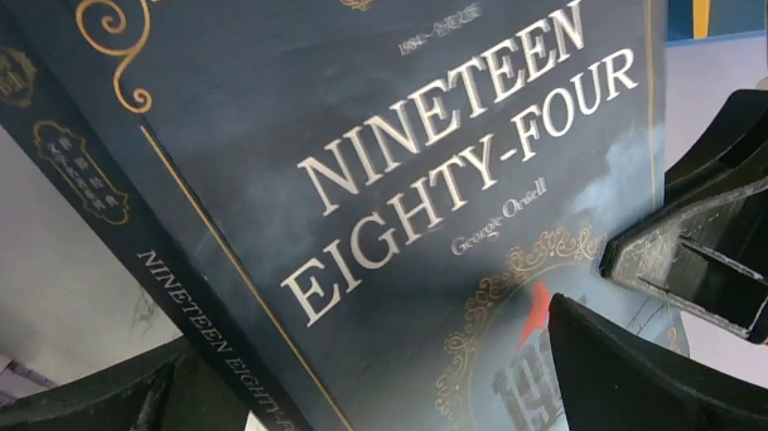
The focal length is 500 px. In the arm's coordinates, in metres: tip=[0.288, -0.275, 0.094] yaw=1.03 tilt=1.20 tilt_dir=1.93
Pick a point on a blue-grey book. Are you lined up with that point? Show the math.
Blue-grey book: at (416, 198)
Where the gripper would land if lowered vertically: (405, 311)
Error right in the image ≈ -0.028 m (as if seen from straight overhead; perspective puts the point's pixel right of the landing spot)
Error up in the image ≈ 0.033 m
Image right, in the arm's axes = (cos(yaw), sin(yaw)) = (cos(1.03), sin(1.03)) = (0.515, 0.857)
Image up, in the arm's axes = (-sin(yaw), cos(yaw)) = (-0.857, 0.515)
Move = error right * image right + error up * image up = -0.028 * (0.515, 0.857) + 0.033 * (-0.857, 0.515) = (-0.043, -0.007) m
Target = tip + move = (0.288, -0.275) + (-0.043, -0.007) = (0.245, -0.282) m
Distance to move = sqrt((-0.043)^2 + (-0.007)^2) = 0.044 m
Lined up (within 0.02 m)? 0.044 >= 0.02, so no
